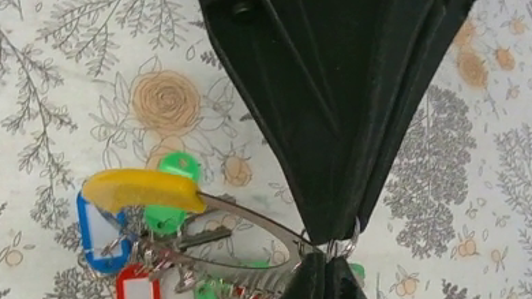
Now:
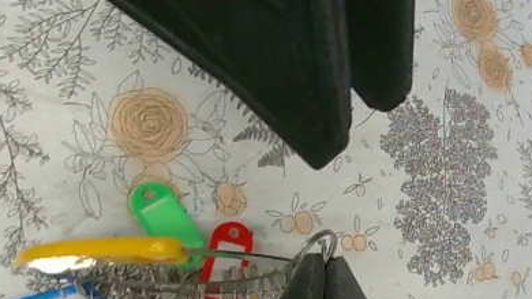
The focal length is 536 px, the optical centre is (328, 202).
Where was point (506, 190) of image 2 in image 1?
[485, 176]
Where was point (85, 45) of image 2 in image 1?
[110, 32]
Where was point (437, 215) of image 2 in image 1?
[422, 195]
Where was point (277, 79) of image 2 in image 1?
moved
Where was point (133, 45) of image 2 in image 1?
[152, 34]
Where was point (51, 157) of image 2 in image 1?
[78, 127]
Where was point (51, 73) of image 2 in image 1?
[80, 53]
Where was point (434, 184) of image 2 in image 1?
[419, 168]
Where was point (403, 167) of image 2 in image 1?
hidden
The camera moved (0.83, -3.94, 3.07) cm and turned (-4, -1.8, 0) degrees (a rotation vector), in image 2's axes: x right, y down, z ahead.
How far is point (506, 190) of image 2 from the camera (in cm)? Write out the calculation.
In image 1: (485, 176)
Lens distortion: small
With the camera's turn undone = (485, 176) rotated by (4, 1.8, 0) degrees = (504, 138)
Shift in y = 138 - 190 = -52 px
Pixels from centre = 138 - 202 = -64 px
Depth = (focal length * move down - pixels from centre * move ahead) / shift = (536 * (-3.94) - (-64) * 3.07) / (-52) = (-2111.84 - (-196.48)) / (-52) = -1915.36 / (-52) = 36.8 cm
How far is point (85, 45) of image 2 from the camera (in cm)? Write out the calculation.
In image 1: (110, 32)
Lens distortion: small
With the camera's turn undone = (110, 32) rotated by (4, 1.8, 0) degrees = (124, -8)
Shift in y = -8 - 45 = -53 px
Pixels from centre = -8 - 202 = -210 px
Depth = (focal length * move down - pixels from centre * move ahead) / shift = (536 * (-3.94) - (-210) * 3.07) / (-53) = (-2111.84 - (-644.7)) / (-53) = -1467.14 / (-53) = 27.7 cm
